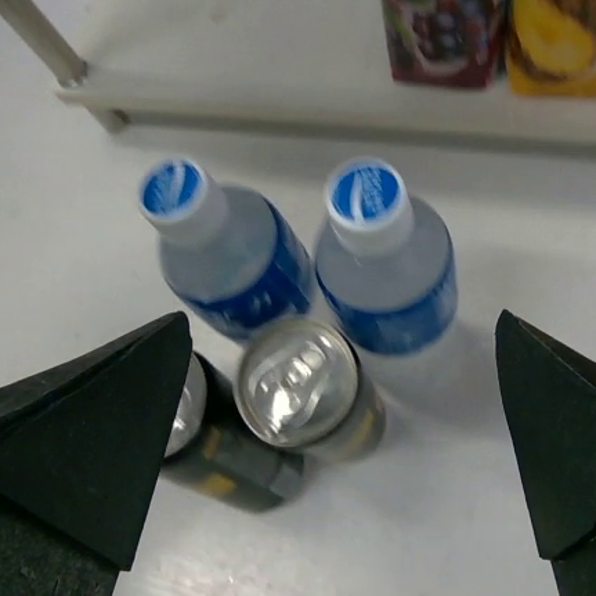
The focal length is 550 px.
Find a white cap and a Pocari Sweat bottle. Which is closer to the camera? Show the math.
White cap: pixel (368, 201), depth: about 19.8 cm
Pocari Sweat bottle: pixel (233, 257), depth: about 23.0 cm
Depths: 19.8 < 23.0
Answer: white cap
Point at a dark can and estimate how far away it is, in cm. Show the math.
Location: (307, 398)
Endpoints: (250, 428), (360, 366)
Apparent size = sqrt((360 - 250)^2 + (428 - 366)^2) = 126 px
Physical size: about 5.4 cm
Depth = focal length * physical size / apparent size = 550 * 5.4 / 126 = 23.6 cm
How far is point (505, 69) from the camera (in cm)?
37.2
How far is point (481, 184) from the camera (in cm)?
43.1
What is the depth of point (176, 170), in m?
0.214
